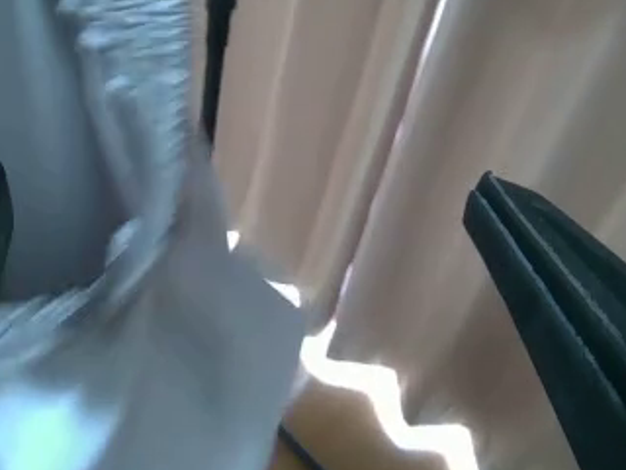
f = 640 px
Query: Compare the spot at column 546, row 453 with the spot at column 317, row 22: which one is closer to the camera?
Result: The spot at column 317, row 22.
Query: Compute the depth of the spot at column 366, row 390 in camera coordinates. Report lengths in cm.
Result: Approx. 118.6 cm.
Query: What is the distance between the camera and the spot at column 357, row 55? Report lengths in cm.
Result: Approx. 85.3 cm.
